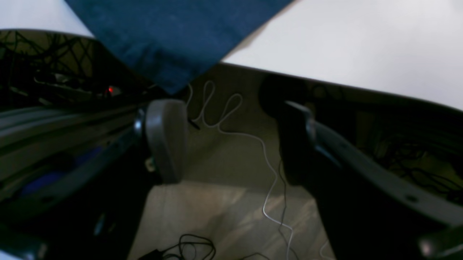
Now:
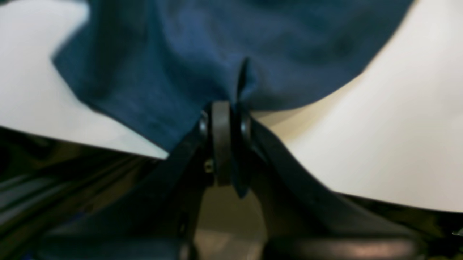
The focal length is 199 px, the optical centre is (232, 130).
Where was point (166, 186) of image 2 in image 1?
on the gripper
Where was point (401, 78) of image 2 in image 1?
out of view
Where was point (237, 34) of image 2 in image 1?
out of view
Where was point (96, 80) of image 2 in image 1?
out of view
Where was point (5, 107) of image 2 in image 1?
out of view
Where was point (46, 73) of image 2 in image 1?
out of view
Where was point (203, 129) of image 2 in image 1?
moved
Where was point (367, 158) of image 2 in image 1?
[377, 50]
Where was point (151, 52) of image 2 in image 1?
out of view
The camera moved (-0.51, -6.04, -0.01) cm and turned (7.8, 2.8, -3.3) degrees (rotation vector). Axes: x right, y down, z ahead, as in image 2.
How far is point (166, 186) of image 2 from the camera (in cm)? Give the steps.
Same point in image 1: it moves with the camera, so can't triangulate
Estimated depth: about 6.0 cm
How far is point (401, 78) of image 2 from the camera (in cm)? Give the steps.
Same point in image 1: out of view, so can't triangulate
Estimated depth: about 16.8 cm
